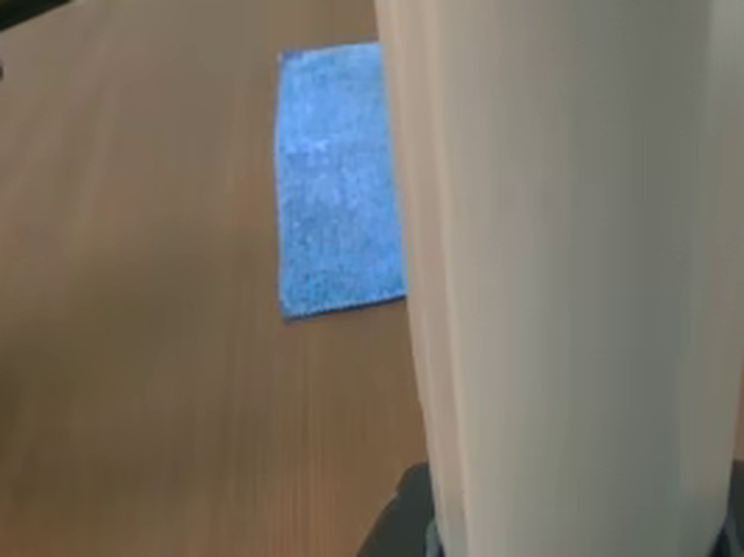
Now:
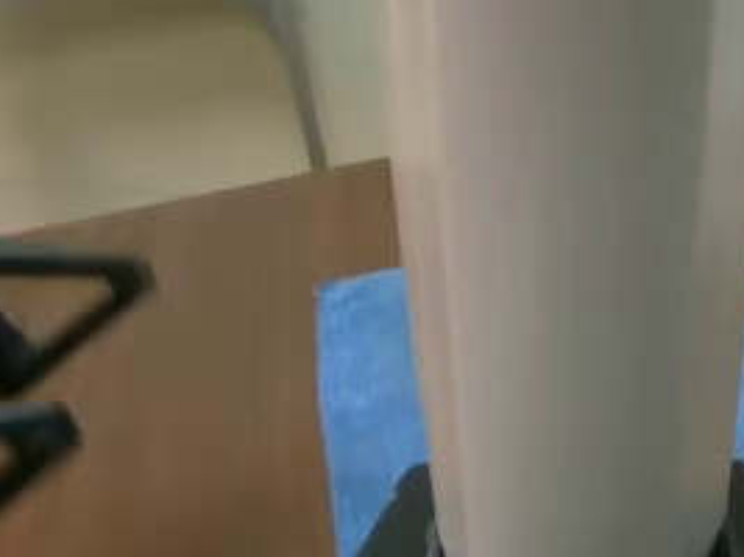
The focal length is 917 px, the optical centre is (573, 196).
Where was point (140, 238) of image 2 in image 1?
[93, 26]
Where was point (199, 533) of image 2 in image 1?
[127, 251]
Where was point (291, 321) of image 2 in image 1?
[251, 85]
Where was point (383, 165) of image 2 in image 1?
out of view
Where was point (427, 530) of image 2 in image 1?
on the gripper
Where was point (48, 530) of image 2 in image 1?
out of view
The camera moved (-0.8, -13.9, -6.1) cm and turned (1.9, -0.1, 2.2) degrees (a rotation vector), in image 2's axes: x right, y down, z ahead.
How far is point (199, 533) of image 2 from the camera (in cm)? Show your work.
Match in image 1: (127, 251)
Lens distortion: small
With the camera's turn undone = (127, 251) rotated by (-1.9, 0.1, -2.2) degrees = (131, 299)
Disparity in y = 299 - 533 = -234 px
Pixels from centre = 299 - 196 = 103 px
Depth = (focal length × move down - pixels from centre × move ahead) / disparity = (917 × (-13.9) - 103 × (-6.1)) / (-234) = (-12746.3 - (-628.3)) / (-234) = -12118 / (-234) = 51.8 cm
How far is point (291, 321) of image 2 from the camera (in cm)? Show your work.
Match in image 1: (251, 85)
Lens distortion: small
With the camera's turn undone = (251, 85) rotated by (-1.9, 0.1, -2.2) degrees = (250, 128)
Disparity in y = 128 - 321 = -193 px
Pixels from centre = 128 - 196 = -68 px
Depth = (focal length × move down - pixels from centre × move ahead) / disparity = (917 × (-13.9) - (-68) × (-6.1)) / (-193) = (-12746.3 - 414.8) / (-193) = -13161.1 / (-193) = 68.2 cm
